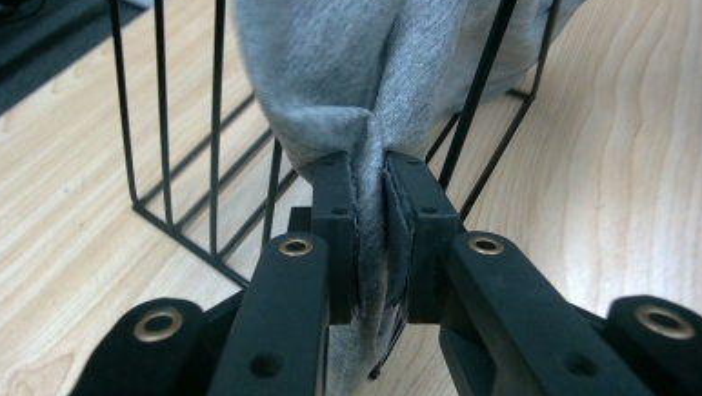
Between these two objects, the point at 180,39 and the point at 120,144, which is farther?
the point at 180,39

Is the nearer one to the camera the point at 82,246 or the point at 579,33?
the point at 82,246

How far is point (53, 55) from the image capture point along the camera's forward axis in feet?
4.503

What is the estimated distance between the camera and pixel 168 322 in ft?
0.203

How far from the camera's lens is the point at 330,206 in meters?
0.086

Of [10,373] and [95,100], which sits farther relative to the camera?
[95,100]

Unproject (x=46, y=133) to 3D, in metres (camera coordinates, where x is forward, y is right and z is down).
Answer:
(0.258, -0.206, -0.044)

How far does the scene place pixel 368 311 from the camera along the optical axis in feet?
0.331

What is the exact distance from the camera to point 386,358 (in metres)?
0.171

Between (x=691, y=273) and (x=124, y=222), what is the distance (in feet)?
0.948

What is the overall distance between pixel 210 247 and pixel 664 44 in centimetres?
32.3

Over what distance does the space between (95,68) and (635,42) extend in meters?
0.393

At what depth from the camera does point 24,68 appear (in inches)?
52.84

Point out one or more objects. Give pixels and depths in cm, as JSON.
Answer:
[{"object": "fabric", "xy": [362, 75], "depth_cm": 12.5}]

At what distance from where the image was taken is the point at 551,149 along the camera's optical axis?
23.0 cm

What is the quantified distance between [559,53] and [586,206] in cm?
12.4

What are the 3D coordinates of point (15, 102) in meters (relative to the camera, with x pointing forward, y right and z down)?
(1.247, -1.103, -0.313)

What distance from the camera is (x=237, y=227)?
0.696 ft
